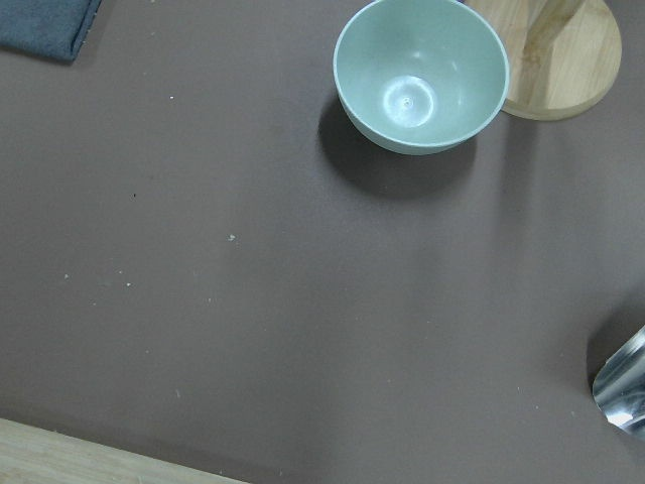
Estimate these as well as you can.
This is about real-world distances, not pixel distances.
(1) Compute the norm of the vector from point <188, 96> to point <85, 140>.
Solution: Around 94 millimetres
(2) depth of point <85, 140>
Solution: Around 392 millimetres
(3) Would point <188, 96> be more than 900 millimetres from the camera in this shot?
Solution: No
